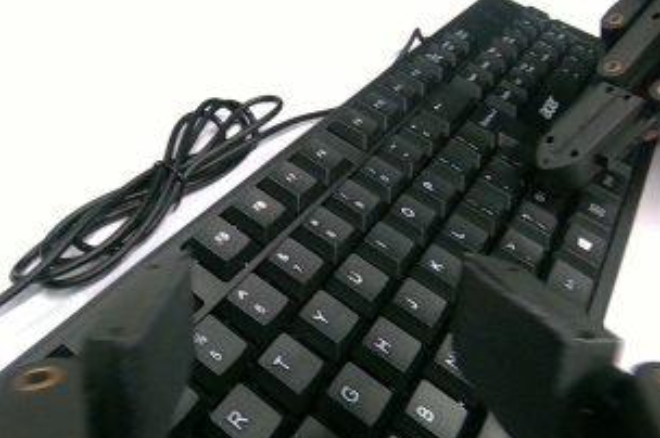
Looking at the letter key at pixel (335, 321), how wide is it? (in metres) Best guess: 0.015 m.
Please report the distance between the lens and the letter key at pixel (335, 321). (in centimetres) The depth is 13.7 cm.
